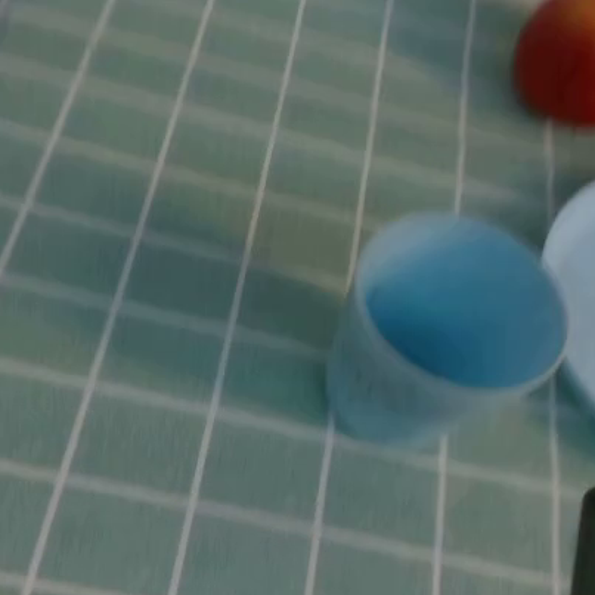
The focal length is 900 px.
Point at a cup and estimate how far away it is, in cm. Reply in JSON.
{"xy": [449, 328], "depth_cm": 37.7}
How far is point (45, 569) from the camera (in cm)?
32.4
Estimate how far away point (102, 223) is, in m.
0.415
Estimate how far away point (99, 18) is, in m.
0.491
